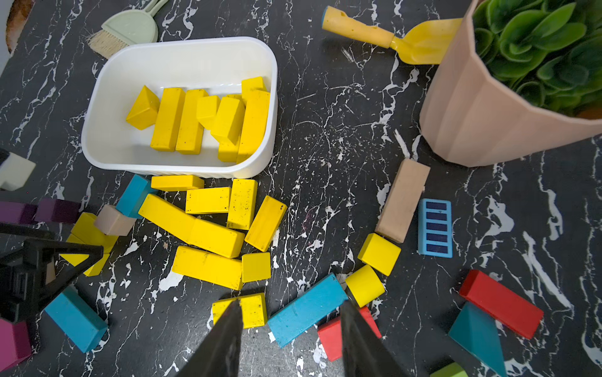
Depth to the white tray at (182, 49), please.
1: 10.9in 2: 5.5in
1
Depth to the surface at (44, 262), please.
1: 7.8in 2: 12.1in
1
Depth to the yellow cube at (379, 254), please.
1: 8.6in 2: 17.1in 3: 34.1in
1
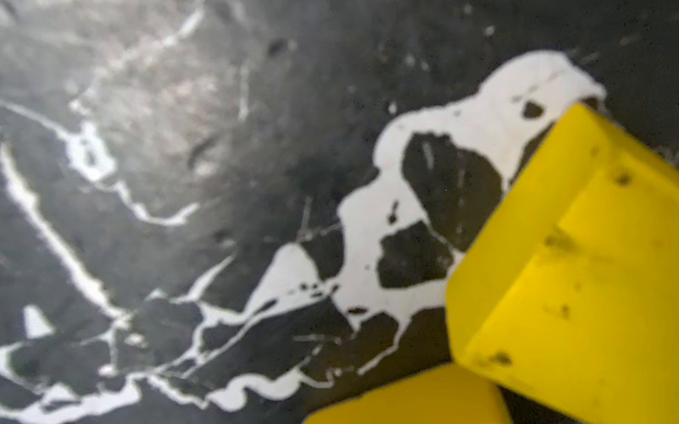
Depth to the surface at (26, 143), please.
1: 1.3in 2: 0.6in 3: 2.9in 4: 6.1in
3
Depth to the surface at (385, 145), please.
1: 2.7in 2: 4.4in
1
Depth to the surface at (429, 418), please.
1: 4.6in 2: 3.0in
2
